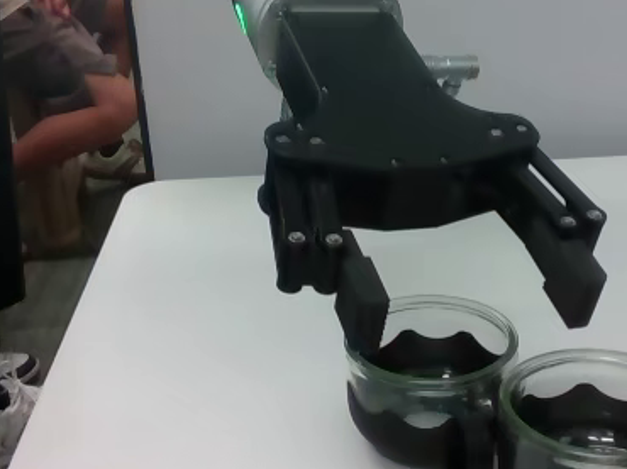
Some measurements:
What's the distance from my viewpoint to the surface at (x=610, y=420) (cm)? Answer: 41.8
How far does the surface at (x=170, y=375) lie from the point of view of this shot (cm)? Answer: 51.5
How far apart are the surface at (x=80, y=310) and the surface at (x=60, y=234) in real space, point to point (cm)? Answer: 189.8
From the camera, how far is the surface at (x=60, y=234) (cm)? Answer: 242.6
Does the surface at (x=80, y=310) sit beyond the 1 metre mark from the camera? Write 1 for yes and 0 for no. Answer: 0
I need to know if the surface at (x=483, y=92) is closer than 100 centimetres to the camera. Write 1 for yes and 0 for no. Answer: 1
